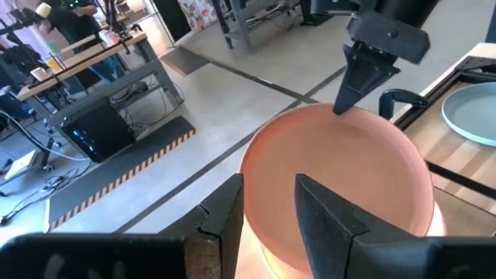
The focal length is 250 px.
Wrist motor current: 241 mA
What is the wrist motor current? The wrist motor current is 241 mA.
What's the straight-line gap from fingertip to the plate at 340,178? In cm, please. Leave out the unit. 18.5
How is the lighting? Bright indoor lighting
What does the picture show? A tilted view of a workspace where black robot grippers are at a salmon-coloured plate, with another plate to the right and desks and equipment in the background.
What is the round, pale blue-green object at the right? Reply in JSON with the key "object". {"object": "plate"}
